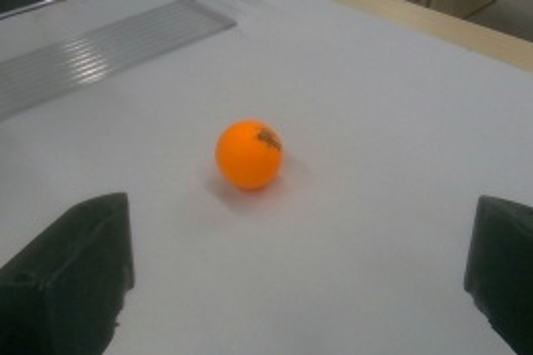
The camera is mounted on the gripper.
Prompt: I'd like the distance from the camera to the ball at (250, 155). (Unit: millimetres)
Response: From where the picture was taken, the ball at (250, 155) is about 246 millimetres away.

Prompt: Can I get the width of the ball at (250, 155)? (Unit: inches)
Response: The true width of the ball at (250, 155) is 1.5 inches.

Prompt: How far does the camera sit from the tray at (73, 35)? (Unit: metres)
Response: In this image, the depth of the tray at (73, 35) is roughly 0.342 metres.

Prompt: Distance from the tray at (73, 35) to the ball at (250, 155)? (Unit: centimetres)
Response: A string stretched from the ball at (250, 155) to the tray at (73, 35) would measure 19.7 centimetres.

